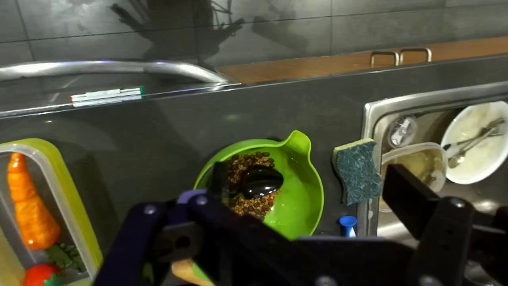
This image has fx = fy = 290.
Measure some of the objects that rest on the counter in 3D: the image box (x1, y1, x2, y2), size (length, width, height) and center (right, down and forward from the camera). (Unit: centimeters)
1. blue plastic cap: [338, 216, 357, 227], [3.0, 1.0, 1.6], [17.4, 14.5, 54.2] cm

